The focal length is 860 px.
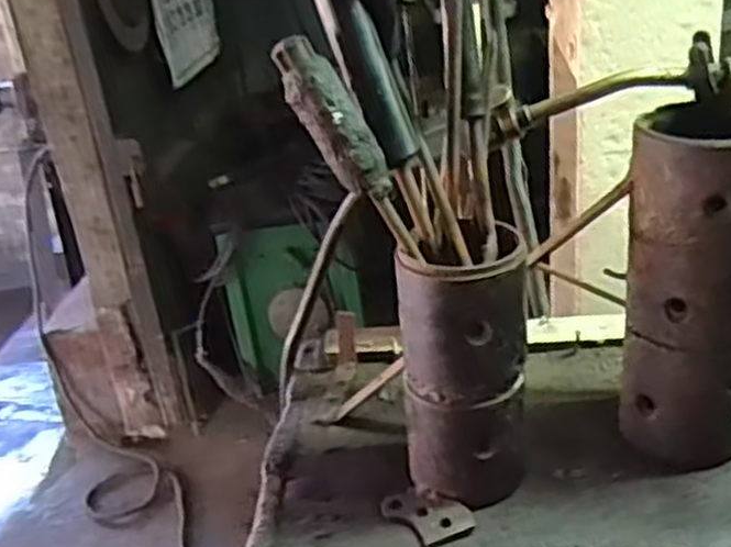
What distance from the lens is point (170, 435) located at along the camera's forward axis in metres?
2.311

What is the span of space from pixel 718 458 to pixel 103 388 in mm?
1961

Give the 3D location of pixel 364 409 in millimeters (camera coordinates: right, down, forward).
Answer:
(-1, 107, 673)

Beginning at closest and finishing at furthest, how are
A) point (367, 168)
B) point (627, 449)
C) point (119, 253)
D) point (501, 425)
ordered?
point (367, 168) < point (501, 425) < point (627, 449) < point (119, 253)

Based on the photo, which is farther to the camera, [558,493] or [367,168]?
[558,493]

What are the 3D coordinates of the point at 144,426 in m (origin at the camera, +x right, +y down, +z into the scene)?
(-0.585, 0.407, 2.303)

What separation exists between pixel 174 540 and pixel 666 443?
1.556 meters

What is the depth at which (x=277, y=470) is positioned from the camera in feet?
2.055

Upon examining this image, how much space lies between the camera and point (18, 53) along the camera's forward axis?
189.2 cm

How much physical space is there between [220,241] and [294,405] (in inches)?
56.98

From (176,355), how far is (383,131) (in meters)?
1.735

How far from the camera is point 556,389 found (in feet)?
2.217

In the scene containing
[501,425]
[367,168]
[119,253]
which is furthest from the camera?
[119,253]

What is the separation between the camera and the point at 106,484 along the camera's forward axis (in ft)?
6.816

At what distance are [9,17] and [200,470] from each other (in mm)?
1180

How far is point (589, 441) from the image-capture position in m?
0.620

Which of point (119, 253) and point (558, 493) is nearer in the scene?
point (558, 493)

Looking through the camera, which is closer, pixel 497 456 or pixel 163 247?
pixel 497 456

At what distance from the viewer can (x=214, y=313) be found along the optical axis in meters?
2.152

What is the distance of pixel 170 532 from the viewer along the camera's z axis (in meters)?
1.931

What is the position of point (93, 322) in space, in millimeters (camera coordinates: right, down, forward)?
(-697, 127, 2251)

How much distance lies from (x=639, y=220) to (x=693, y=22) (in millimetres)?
325

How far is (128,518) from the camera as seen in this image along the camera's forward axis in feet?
6.475
